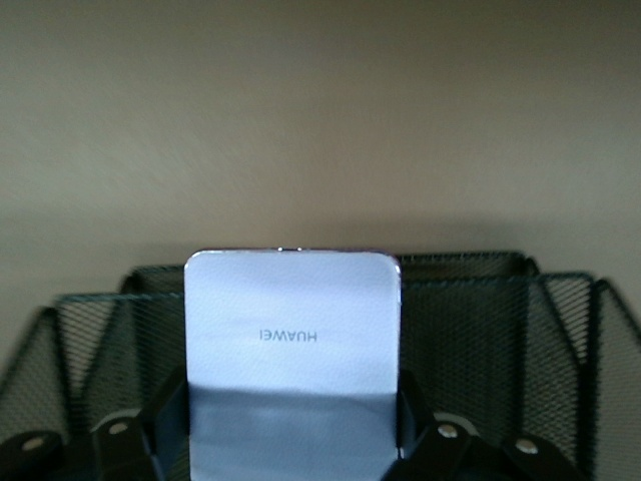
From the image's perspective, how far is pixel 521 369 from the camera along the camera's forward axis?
0.803 feet

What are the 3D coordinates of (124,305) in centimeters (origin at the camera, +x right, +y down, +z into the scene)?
(-11.3, 3.6, 21.9)

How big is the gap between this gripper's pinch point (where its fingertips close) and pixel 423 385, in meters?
0.115

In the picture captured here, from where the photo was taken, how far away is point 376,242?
0.235 metres

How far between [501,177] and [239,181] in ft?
0.515

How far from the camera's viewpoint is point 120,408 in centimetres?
21.6

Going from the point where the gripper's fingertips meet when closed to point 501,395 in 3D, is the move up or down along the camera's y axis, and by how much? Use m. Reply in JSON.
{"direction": "down", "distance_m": 0.039}

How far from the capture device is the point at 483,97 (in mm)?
228

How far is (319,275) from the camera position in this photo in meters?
0.130

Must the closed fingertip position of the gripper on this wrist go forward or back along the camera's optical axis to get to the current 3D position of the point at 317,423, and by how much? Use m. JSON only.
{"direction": "back", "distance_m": 0.033}

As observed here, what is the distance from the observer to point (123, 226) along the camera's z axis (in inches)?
9.12

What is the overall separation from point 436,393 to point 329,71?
209 millimetres

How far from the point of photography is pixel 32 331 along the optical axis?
153mm

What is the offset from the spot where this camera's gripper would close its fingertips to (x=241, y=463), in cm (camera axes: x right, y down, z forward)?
(-1.7, 1.7, -3.1)

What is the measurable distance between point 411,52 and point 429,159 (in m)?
0.063

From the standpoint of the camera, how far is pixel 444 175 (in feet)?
0.761

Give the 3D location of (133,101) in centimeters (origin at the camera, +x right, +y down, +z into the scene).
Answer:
(-11.0, -8.2, 22.4)

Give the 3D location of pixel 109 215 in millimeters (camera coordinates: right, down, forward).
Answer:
(-128, -16, 231)

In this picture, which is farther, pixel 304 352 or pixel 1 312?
pixel 1 312

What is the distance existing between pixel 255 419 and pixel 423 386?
0.146 metres

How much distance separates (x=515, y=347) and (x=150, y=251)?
9.21 inches

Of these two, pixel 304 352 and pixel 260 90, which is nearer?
pixel 304 352

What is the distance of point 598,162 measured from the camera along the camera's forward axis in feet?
0.765

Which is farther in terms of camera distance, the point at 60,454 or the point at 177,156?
the point at 177,156

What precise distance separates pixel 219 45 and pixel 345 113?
82mm
